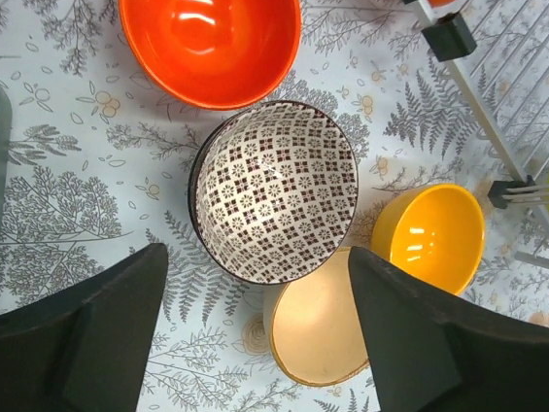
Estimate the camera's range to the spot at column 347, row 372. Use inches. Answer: 12.0 inches
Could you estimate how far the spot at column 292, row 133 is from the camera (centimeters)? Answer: 26.5 centimeters
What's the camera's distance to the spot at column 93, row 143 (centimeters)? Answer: 25.7 centimeters
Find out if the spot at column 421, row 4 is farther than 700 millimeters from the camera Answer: no
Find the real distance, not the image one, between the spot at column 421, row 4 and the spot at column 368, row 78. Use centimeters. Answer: 8.0 centimeters
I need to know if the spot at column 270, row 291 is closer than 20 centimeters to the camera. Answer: no
